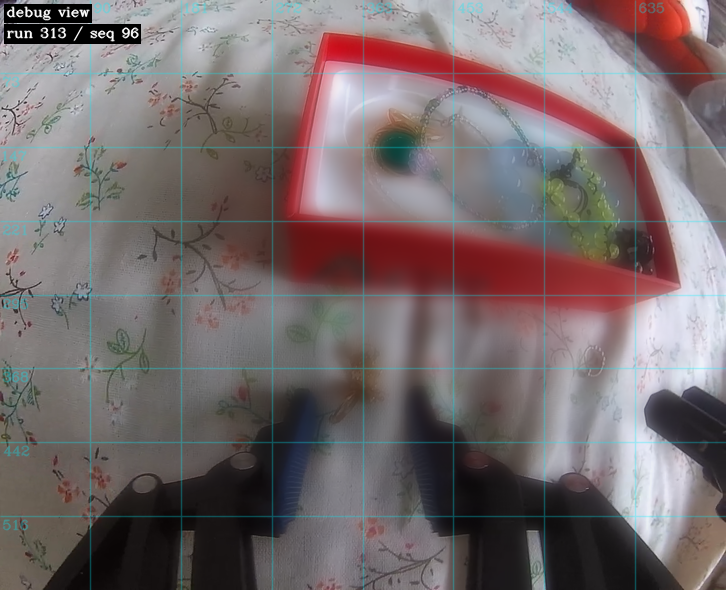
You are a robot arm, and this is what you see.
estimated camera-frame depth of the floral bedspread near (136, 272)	4 inches
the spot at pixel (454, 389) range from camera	5 inches
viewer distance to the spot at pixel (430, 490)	3 inches
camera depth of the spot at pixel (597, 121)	5 inches
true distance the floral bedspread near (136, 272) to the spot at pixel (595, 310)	9 inches
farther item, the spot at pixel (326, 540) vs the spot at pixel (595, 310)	the spot at pixel (595, 310)
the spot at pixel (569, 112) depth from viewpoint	5 inches
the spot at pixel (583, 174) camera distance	5 inches
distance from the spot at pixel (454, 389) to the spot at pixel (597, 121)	6 inches
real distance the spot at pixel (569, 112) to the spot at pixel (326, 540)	9 inches
